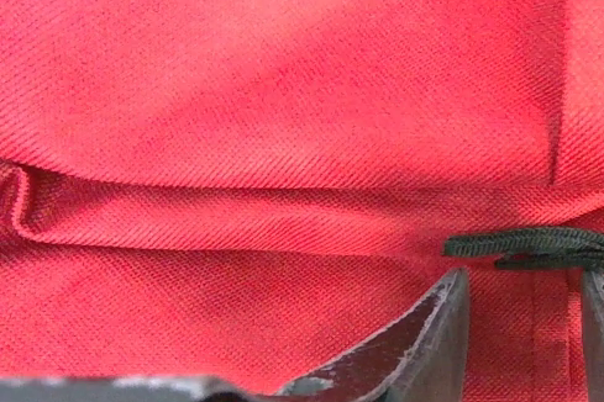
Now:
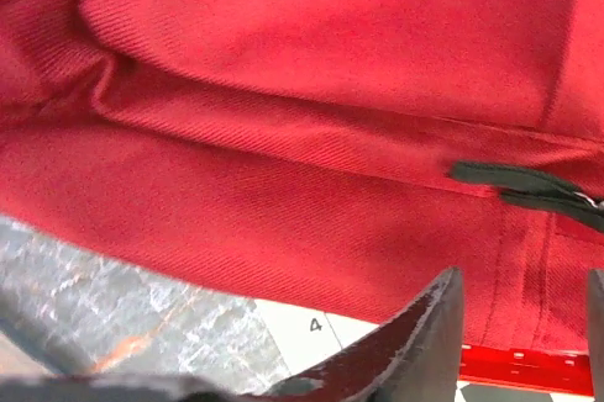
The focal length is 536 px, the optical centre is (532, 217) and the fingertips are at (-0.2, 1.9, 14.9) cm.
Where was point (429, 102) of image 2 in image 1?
[403, 167]
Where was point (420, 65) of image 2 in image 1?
[380, 126]
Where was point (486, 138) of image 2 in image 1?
[486, 197]
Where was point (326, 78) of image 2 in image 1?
[266, 158]
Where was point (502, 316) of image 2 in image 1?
out of view
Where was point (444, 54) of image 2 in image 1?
[406, 108]
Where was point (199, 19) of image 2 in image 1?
[94, 110]
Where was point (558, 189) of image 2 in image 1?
[593, 246]
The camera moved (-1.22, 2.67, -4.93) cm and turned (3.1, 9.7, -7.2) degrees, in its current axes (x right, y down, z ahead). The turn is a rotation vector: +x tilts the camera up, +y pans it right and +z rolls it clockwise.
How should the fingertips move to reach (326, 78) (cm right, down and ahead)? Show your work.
In image 1: (266, 158)
Lens distortion: small
Without the rotation = (266, 158) rotated by (-3.1, -9.7, 7.2) degrees = (153, 140)
Parallax in x = 153 - 326 = -173 px
Pixels from centre = 153 - 532 = -379 px
Depth = (focal length * move right - pixels from centre * move ahead) / parallax = (536 * (-1.22) - (-379) * (-4.93)) / (-173) = (-653.92 - 1868.47) / (-173) = -2522.39 / (-173) = 14.6 cm
Right of the camera = (x - centre x) * depth / focal length = (326 - 532) * 14.6 / 536 = -5.6 cm
Down from the camera = (y - centre y) * depth / focal length = (78 - 217) * 14.6 / 536 = -3.8 cm
From the fingertips = (right, down, depth) - fingertips = (-5.6, -3.8, 14.6) - (-0.2, 1.9, 14.9) = (-5.4, -5.7, -0.3) cm
Between the fingers? no
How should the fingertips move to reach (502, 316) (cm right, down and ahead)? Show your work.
In image 1: out of view, so can't triangulate
Depth ≈ 19.0 cm
Right of the camera = (x - centre x) * depth / focal length = (502 - 532) * 19.0 / 536 = -1.1 cm
Down from the camera = (y - centre y) * depth / focal length = (316 - 217) * 19.0 / 536 = 3.5 cm
From the fingertips = (right, down, depth) - fingertips = (-1.1, 3.5, 19.0) - (-0.2, 1.9, 14.9) = (-0.9, 1.6, 4.1) cm
Between the fingers? no
